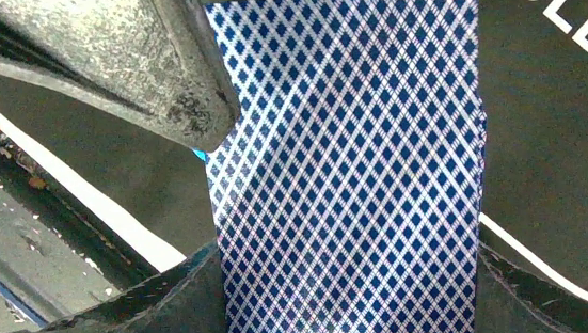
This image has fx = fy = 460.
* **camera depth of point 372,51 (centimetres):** 9.8
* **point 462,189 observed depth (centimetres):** 9.9
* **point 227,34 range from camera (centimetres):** 10.6
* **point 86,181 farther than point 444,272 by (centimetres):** 18.4
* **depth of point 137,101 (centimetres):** 8.9
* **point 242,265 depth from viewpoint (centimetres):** 11.6
